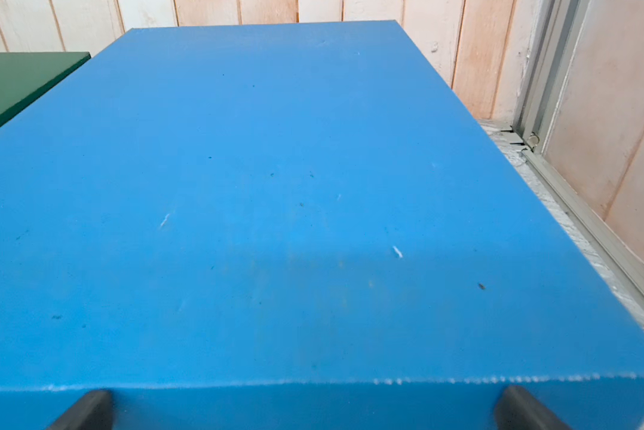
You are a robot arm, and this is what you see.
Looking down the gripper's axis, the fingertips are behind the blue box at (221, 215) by 2.4 in.
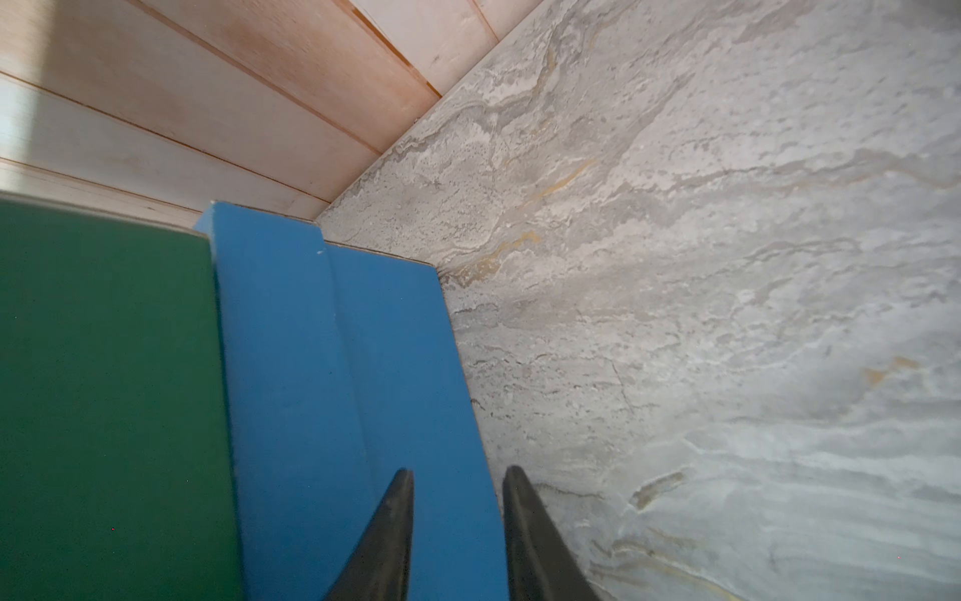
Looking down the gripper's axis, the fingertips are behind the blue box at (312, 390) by 1.0 in.
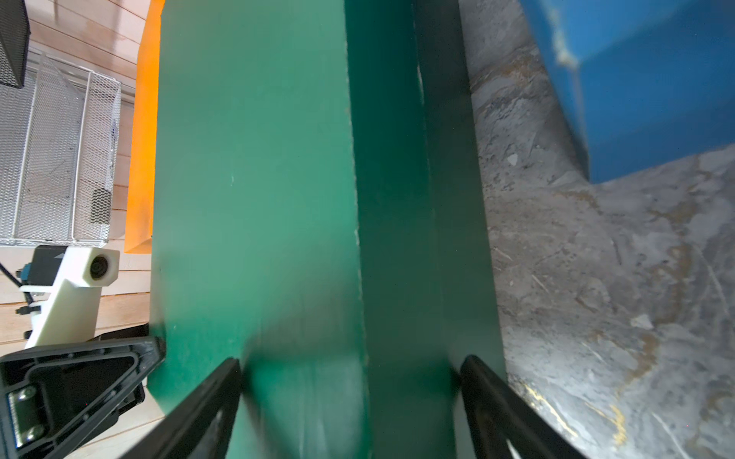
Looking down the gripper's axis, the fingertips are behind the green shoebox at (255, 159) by 1.1 in.
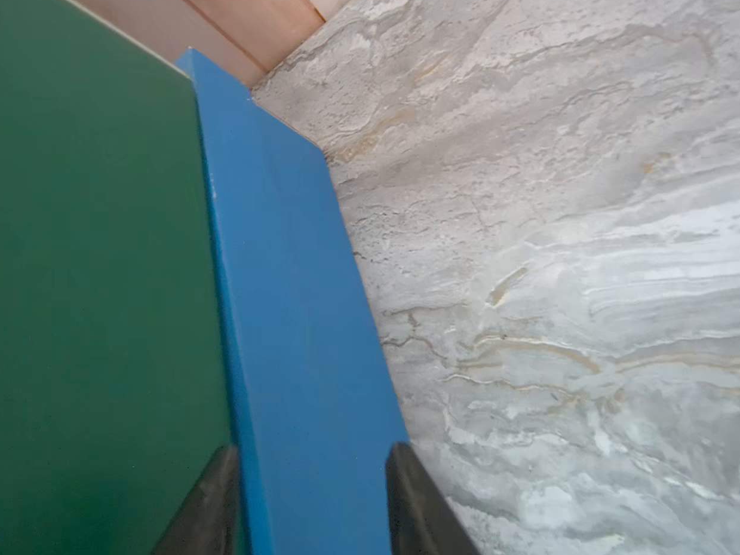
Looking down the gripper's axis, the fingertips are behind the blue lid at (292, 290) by 3.4 in.
